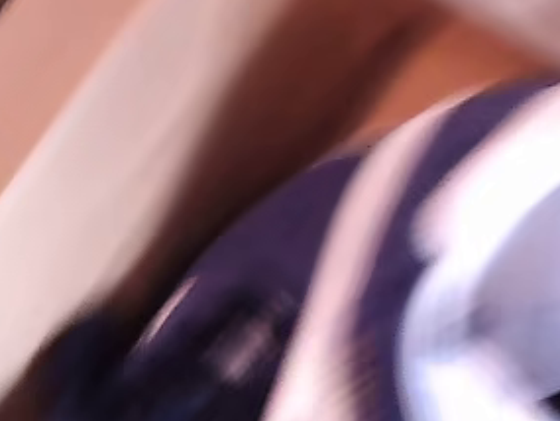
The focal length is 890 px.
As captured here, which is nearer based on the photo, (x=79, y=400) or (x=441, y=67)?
(x=79, y=400)

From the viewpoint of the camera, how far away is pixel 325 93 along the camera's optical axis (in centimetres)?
32.1

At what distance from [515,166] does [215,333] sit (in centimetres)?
10.9

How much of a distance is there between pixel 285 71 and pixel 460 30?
0.201ft

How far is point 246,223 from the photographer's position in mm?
304

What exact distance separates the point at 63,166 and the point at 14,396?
83 mm

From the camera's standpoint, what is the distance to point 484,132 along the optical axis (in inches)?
8.96

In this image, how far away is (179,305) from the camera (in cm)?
29.7

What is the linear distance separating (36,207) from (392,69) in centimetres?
13.9

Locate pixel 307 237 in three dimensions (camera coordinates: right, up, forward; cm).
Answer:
(0.9, -0.8, 28.5)

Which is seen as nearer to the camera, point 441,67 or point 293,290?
point 293,290

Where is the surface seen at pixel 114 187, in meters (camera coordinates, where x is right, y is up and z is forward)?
(-0.050, 0.007, 0.284)

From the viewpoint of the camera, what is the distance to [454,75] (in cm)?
32.4

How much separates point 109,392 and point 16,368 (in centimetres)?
3.7

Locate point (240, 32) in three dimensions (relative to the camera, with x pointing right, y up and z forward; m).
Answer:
(-0.012, 0.054, 0.280)

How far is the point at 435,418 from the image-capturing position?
0.219 metres

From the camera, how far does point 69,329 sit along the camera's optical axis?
0.298 meters

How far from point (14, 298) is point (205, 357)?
60 millimetres

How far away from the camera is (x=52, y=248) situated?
0.922 feet

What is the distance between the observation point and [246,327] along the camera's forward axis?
0.276 metres

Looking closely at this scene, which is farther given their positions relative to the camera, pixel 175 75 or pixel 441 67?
pixel 441 67
